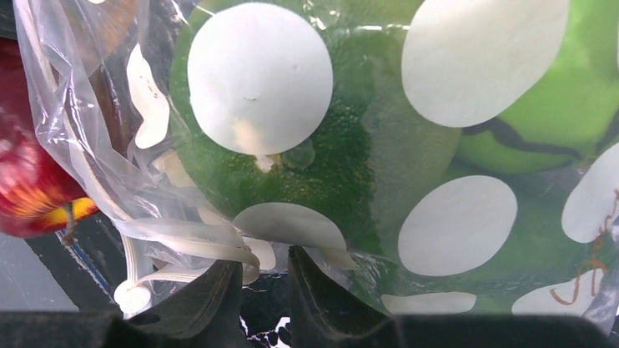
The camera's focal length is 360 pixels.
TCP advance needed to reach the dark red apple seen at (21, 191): 6 millimeters
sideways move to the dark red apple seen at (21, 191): Left by 87 millimeters
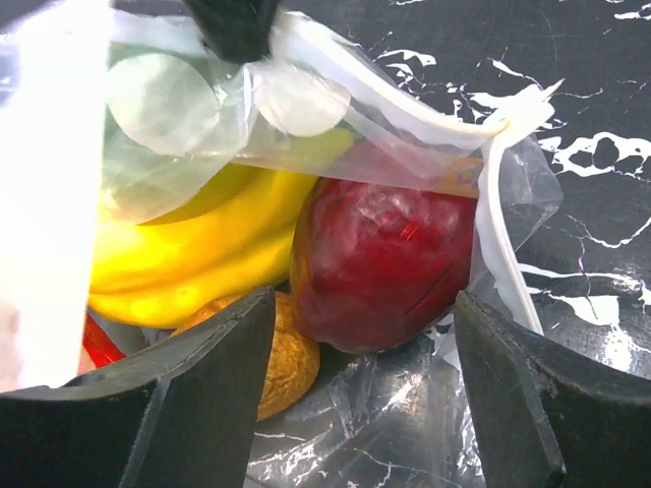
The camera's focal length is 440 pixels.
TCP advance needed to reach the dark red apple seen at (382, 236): 11 millimeters
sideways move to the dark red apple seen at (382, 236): Right by 6 millimeters
